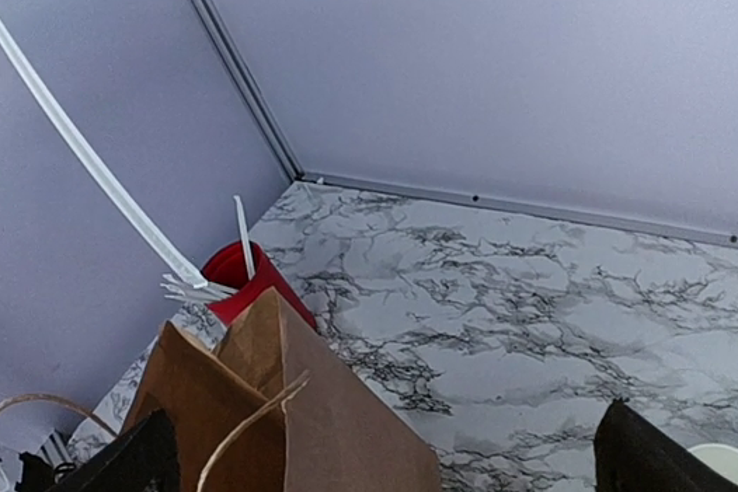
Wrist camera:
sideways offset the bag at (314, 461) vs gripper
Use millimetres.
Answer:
left: 36
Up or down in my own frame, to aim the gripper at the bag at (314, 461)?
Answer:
down
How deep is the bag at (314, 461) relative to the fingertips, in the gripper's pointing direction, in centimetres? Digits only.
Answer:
8.0
